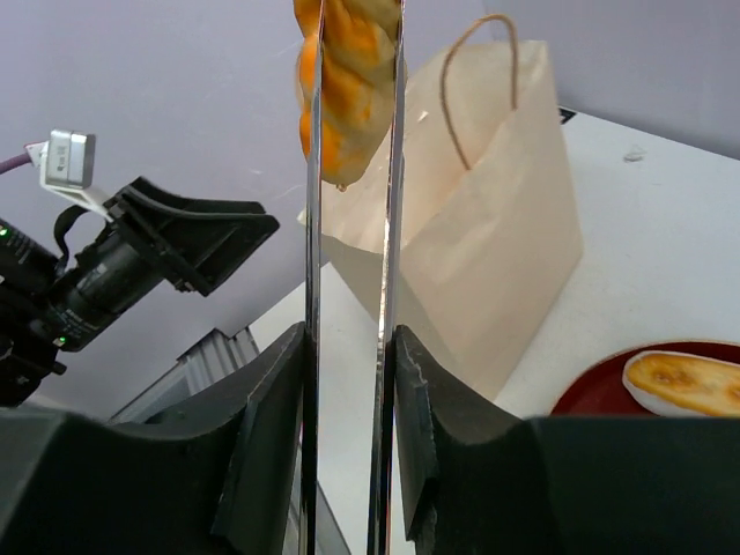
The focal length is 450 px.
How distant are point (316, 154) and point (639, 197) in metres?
0.63

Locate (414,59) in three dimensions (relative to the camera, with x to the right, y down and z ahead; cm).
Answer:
(7.6, -38.5, 77.1)

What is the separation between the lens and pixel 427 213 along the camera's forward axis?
52.1 centimetres

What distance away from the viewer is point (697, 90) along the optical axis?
0.59 m

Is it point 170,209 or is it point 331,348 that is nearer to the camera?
point 170,209

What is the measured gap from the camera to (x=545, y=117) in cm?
40.8

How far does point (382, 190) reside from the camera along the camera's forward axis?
45.7 centimetres

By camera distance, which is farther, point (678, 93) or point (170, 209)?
point (678, 93)

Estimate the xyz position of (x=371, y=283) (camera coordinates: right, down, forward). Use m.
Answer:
(0.001, 0.000, 0.394)

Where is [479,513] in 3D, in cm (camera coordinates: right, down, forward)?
(1.1, 2.4, 4.6)

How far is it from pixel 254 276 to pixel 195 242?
491mm

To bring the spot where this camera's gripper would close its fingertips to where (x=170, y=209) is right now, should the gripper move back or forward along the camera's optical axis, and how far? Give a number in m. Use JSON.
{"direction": "forward", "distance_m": 0.190}

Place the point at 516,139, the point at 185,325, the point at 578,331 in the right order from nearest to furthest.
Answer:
the point at 516,139 < the point at 578,331 < the point at 185,325

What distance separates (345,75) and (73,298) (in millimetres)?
325

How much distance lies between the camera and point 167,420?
0.07m

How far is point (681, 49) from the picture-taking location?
568mm

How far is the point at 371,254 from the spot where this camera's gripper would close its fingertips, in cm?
21.0

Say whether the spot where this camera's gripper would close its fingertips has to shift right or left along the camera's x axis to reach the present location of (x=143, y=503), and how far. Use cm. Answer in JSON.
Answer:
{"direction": "left", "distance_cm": 1.7}

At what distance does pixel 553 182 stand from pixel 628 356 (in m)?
0.21

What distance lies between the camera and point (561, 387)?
1.709ft

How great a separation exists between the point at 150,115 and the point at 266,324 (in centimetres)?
38.4

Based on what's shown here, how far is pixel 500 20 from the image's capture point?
77.4cm

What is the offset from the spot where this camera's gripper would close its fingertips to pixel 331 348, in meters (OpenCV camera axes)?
(-0.056, 0.085, 0.568)

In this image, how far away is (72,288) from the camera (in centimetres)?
35.7

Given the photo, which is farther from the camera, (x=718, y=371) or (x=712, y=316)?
(x=712, y=316)

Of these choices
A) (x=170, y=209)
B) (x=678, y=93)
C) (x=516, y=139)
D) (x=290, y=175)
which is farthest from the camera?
(x=290, y=175)

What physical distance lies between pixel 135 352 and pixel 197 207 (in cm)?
56.4
